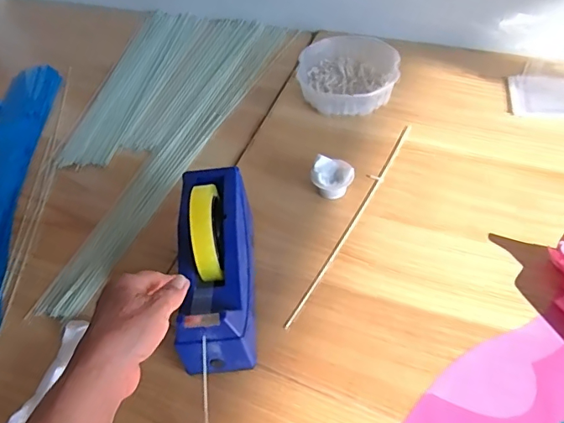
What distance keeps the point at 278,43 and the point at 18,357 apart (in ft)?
2.14

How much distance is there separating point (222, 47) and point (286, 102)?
0.21 meters

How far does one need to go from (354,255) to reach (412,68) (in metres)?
0.40

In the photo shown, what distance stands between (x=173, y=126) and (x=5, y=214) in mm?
268

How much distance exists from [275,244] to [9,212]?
0.38 meters

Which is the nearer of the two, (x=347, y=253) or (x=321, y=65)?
(x=347, y=253)

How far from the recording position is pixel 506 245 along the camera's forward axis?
55.4cm

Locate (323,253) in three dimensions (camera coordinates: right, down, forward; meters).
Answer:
(0.049, 0.050, 0.570)

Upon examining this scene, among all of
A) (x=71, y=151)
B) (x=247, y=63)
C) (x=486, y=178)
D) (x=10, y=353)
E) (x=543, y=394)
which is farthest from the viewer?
(x=247, y=63)

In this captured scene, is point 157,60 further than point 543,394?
Yes

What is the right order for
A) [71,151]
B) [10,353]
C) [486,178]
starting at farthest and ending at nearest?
[71,151] > [486,178] > [10,353]

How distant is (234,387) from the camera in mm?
470

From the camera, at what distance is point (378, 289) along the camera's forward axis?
540mm

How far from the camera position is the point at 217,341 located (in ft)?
1.42

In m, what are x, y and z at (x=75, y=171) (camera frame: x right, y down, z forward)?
(-0.305, -0.059, 0.711)

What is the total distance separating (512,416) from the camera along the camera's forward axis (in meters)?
0.44

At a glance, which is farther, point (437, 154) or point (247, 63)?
point (247, 63)

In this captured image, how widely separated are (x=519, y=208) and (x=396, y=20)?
440 millimetres

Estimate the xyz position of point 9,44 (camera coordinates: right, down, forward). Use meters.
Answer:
(-0.632, -0.389, 1.113)

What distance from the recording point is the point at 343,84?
2.504 feet

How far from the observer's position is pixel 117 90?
81.4 cm

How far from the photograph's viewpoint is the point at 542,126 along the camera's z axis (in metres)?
0.69

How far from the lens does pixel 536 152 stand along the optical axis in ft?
2.21
